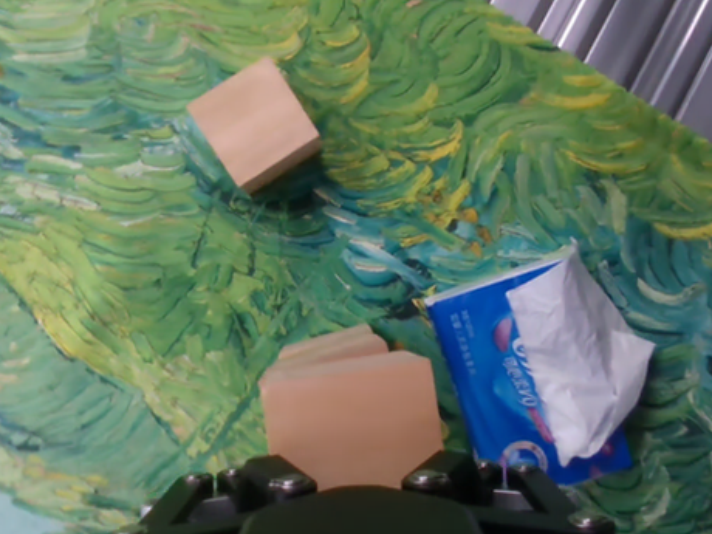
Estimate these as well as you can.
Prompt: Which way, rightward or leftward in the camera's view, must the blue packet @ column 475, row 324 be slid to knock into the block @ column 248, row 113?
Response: Leftward.

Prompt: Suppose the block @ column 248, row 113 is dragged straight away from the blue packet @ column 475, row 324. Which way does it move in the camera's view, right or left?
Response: Left.

